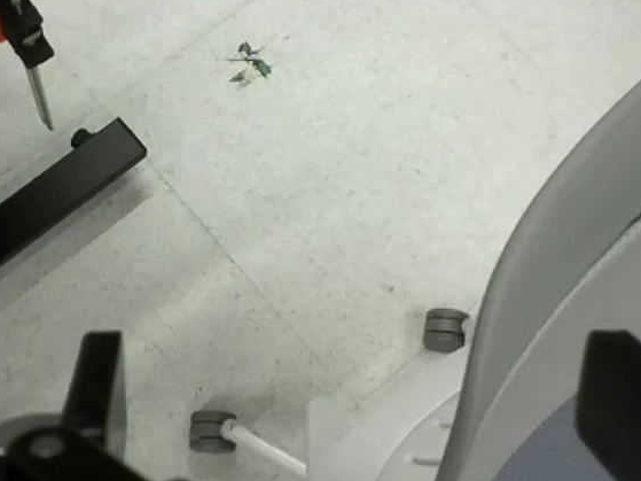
Give me the range from the camera to pixel <264, 5>.

142 centimeters

Give the depth of pixel <450, 294> relative to the camera.

132 centimeters

I'd like to know the distance between pixel <264, 5> and pixel <464, 18>.

34 centimeters

Find the distance between pixel <369, 406> and pixel <31, 318>.

51 centimeters

